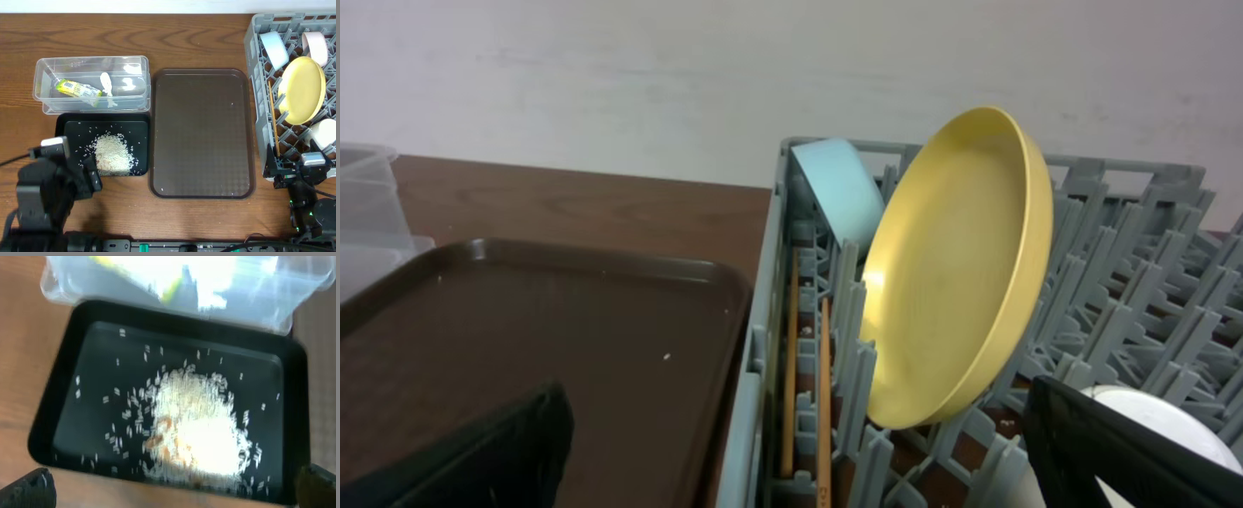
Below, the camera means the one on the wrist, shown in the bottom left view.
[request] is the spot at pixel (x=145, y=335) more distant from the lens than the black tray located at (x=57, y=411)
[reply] yes
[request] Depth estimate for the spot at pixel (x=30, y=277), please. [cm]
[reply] around 37.0 centimetres
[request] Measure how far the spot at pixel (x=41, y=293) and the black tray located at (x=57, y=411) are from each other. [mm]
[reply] around 162 millimetres
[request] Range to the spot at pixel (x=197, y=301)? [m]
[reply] around 0.339 metres
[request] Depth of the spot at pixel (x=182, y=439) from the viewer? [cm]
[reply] around 30.5 centimetres
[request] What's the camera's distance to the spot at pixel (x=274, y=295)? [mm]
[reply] around 306 millimetres
